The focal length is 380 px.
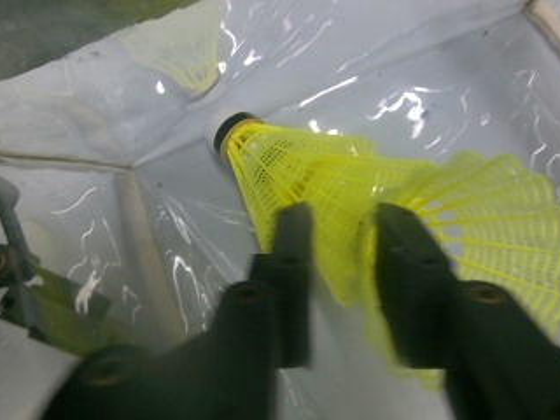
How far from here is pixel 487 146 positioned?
7.25 inches

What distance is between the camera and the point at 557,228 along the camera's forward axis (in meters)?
0.166

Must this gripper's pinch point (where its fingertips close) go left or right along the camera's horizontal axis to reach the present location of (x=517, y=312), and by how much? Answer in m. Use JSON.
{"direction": "right", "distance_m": 0.023}

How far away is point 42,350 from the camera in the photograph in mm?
194

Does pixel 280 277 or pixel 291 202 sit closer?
pixel 280 277

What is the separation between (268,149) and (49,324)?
3.92 inches

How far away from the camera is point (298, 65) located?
0.698 feet

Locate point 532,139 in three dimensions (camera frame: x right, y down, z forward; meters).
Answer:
(0.128, -0.036, 0.181)

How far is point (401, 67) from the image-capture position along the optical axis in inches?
7.97

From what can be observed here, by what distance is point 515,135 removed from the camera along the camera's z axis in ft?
0.600

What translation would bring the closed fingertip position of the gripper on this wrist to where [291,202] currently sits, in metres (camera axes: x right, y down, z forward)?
(-0.013, -0.010, 0.044)

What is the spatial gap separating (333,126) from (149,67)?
0.378ft

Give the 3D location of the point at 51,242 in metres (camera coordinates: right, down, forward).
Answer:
(-0.120, 0.017, 0.209)

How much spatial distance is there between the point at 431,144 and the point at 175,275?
14.3cm

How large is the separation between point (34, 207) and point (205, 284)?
10.9 cm

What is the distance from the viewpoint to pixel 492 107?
189mm

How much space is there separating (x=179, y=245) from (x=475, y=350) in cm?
15.8

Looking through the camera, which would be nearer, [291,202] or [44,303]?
[44,303]

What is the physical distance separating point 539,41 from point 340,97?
0.112 metres

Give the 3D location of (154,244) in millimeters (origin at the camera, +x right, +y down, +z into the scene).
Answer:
(-61, 17, 193)

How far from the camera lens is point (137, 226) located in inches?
7.87

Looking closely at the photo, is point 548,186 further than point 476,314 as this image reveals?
Yes

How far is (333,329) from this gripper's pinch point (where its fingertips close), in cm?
8.0

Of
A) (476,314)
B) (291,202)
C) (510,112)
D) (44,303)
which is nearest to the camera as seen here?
(476,314)

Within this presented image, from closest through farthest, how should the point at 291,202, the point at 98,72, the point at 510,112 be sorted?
the point at 291,202 → the point at 510,112 → the point at 98,72

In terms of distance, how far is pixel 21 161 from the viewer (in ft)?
0.735

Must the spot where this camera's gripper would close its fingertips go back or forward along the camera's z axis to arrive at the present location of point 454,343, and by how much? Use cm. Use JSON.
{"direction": "back", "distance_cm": 4.6}
